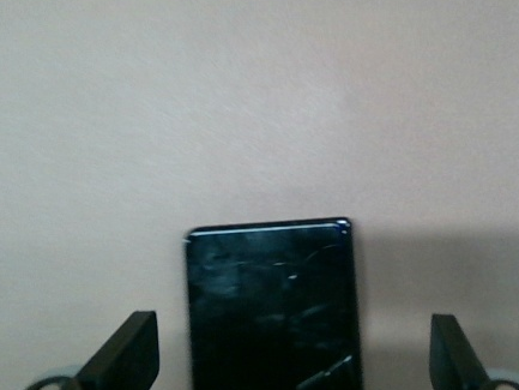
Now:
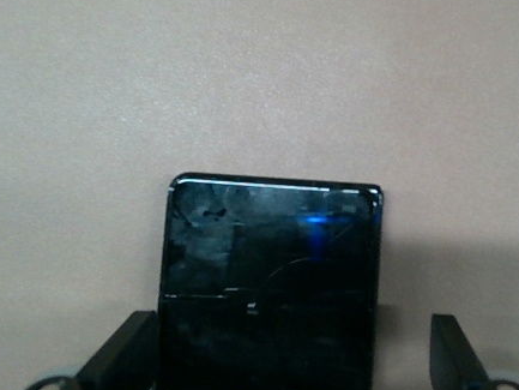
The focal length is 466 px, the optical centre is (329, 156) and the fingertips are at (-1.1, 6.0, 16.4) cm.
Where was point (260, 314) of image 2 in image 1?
[266, 331]
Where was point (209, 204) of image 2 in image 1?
[216, 250]
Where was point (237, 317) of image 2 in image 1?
[250, 336]
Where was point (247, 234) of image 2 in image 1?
[249, 270]
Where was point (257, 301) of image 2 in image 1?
[262, 321]
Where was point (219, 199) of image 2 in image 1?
[224, 246]
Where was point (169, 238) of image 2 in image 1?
[190, 280]
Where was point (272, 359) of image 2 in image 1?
[281, 364]
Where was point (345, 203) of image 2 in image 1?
[321, 235]
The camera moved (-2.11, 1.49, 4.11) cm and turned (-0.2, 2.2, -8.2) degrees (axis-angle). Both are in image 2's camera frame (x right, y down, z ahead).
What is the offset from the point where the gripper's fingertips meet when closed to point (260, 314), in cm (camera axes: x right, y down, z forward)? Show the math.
Match in image 1: (266, 331)
Lens distortion: small
Corrected for the turn = (266, 331) rotated by (0.2, -2.2, 8.2) degrees = (223, 318)
Disparity in x = 223 − 260 = -37 px
Pixels from centre = 223 − 329 = -106 px
Depth = (focal length × move right − pixels from centre × move ahead) ÷ disparity = (466 × (-2.11) − (-106) × 4.11) ÷ (-37) = (-983.26 − (-435.66)) ÷ (-37) = -547.6 ÷ (-37) = 14.8 cm
Right of the camera = (x − centre x) × depth ÷ focal length = (260 − 329) × 14.8 ÷ 466 = -2.2 cm
Down from the camera = (y − centre y) × depth ÷ focal length = (314 − 156) × 14.8 ÷ 466 = 5.0 cm
Offset = (right, down, depth) − fingertips = (-2.2, 5.0, 14.8) − (-1.1, 6.0, 16.4) = (-1.1, -1.0, -1.6) cm
Between the fingers? maybe
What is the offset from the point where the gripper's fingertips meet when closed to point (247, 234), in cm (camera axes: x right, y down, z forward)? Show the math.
Match in image 1: (249, 270)
Lens distortion: small
Corrected for the turn = (249, 270) rotated by (0.2, -2.2, 8.2) degrees = (215, 255)
Disparity in x = 215 − 247 = -32 px
Pixels from centre = 215 − 329 = -114 px
Depth = (focal length × move right − pixels from centre × move ahead) ÷ disparity = (466 × (-2.11) − (-114) × 4.11) ÷ (-32) = (-983.26 − (-468.54)) ÷ (-32) = -514.72 ÷ (-32) = 16.1 cm
Right of the camera = (x − centre x) × depth ÷ focal length = (247 − 329) × 16.1 ÷ 466 = -2.8 cm
Down from the camera = (y − centre y) × depth ÷ focal length = (234 − 156) × 16.1 ÷ 466 = 2.7 cm
Offset = (right, down, depth) − fingertips = (-2.8, 2.7, 16.1) − (-1.1, 6.0, 16.4) = (-1.7, -3.3, -0.3) cm
Between the fingers? no
